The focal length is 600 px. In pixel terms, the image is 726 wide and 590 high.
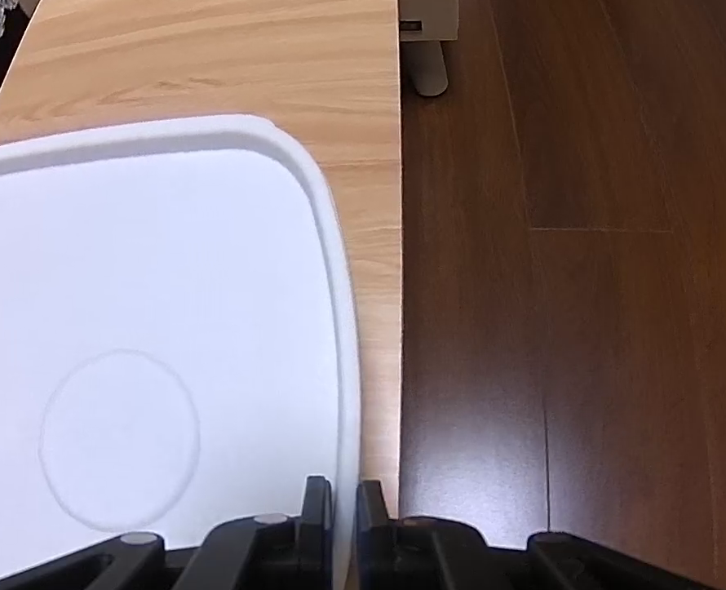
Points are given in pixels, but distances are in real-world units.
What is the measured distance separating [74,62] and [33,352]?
0.332 meters

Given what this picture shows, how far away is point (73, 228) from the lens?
194 mm

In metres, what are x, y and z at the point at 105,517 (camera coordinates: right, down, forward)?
(-0.073, 0.062, 0.151)

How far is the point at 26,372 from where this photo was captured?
172 mm

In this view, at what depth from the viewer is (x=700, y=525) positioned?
0.538 metres

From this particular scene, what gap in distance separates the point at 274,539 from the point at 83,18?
493 mm

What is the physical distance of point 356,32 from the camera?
0.383 metres

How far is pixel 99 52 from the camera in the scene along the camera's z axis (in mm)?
411

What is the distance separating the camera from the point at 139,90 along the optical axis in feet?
1.253

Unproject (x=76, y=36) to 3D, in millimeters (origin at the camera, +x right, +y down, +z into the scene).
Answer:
(-233, -219, 426)

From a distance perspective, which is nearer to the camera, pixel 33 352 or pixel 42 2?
pixel 33 352

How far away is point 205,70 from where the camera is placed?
38.2 centimetres

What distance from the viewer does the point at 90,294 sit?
0.595 feet

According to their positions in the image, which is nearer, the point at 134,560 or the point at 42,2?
the point at 134,560

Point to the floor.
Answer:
(719,189)

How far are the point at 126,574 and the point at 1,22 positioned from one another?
2.509 ft

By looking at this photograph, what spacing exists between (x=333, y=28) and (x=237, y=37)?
0.068 meters
